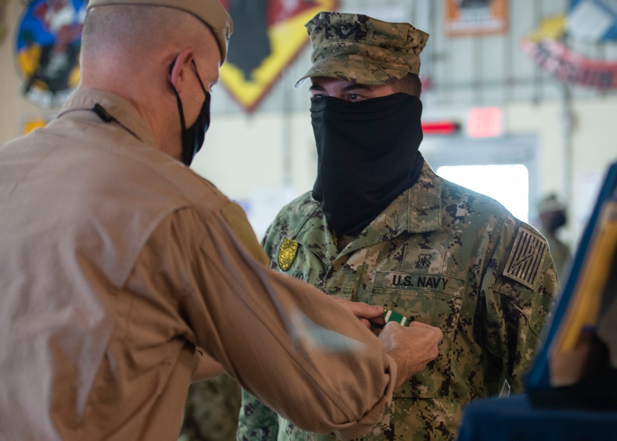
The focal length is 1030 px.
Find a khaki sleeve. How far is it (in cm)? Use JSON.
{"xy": [274, 330], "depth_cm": 136.3}
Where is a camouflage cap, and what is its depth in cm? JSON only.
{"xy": [362, 49], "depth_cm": 174.3}
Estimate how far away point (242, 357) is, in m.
1.37
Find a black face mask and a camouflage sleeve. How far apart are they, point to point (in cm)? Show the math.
Black face mask: pixel (364, 156), depth ≈ 175.4 cm
Camouflage sleeve: pixel (252, 406), depth ≈ 184.0 cm
Offset across the image ≈ 48.3 cm
Depth offset = 184.0 - 175.4 = 8.6 cm
Distance = √(offset across the image² + depth offset²) = √(48.3² + 8.6²) = 49.1 cm
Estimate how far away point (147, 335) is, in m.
1.33
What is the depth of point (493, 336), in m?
1.64
